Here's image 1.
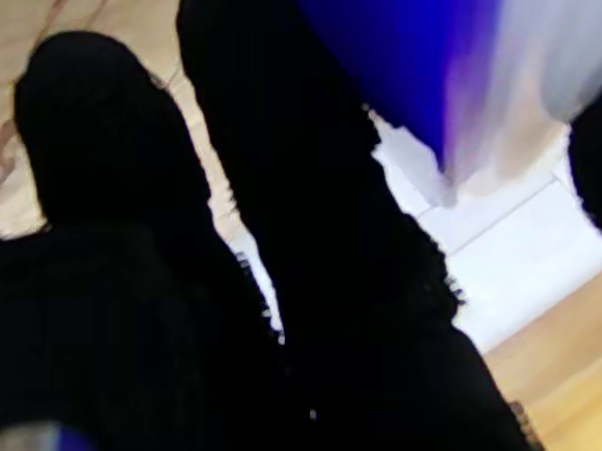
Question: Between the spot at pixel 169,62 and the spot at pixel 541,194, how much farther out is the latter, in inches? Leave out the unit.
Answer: 8.6

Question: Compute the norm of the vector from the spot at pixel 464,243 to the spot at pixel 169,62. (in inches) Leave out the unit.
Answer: 10.2

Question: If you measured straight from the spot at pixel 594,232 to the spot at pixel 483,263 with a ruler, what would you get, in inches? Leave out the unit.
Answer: 2.3

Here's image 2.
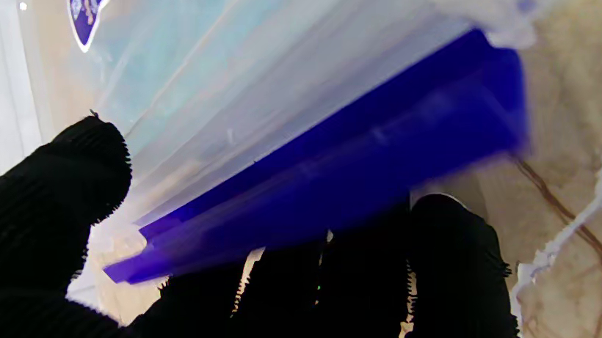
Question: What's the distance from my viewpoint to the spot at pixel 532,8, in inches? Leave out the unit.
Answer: 4.1

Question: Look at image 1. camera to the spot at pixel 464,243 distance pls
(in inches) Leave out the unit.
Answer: 16.3

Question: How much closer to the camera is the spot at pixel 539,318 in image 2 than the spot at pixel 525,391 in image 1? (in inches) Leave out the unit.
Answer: 11.3

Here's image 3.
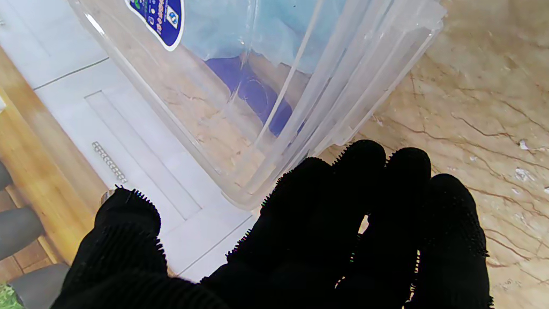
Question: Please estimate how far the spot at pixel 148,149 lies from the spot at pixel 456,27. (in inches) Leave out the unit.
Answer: 15.1

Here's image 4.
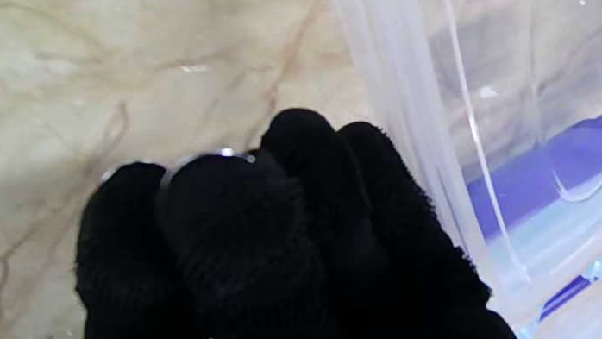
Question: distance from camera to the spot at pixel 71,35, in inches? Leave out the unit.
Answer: 5.5

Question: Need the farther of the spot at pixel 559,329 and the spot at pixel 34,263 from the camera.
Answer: spot at pixel 559,329

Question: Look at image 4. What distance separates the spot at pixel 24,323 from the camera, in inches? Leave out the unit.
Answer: 7.2

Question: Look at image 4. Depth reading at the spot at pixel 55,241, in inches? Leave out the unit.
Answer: 6.7

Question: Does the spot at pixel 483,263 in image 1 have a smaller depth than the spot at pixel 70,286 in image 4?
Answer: no

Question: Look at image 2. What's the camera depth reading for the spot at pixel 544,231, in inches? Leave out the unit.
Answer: 4.4

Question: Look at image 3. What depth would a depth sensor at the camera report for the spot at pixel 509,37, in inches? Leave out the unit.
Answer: 5.1

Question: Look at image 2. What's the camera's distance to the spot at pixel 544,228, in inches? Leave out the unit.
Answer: 4.4

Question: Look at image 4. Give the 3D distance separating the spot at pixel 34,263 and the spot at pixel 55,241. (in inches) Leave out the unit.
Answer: 0.4

